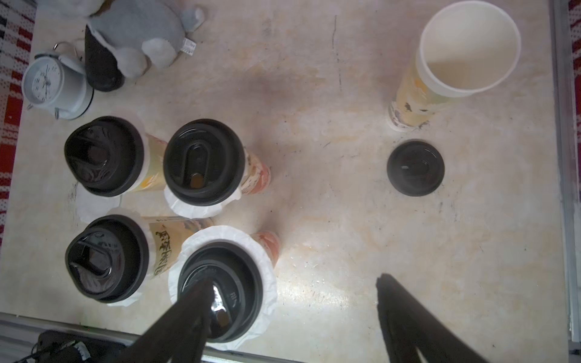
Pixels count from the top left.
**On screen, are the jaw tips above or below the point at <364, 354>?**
above

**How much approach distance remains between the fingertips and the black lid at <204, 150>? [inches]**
5.5

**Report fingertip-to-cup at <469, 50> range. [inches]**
10.8

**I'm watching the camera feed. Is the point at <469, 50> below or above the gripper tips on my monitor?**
above

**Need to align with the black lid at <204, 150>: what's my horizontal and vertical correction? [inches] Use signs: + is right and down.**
-3.7, -0.7

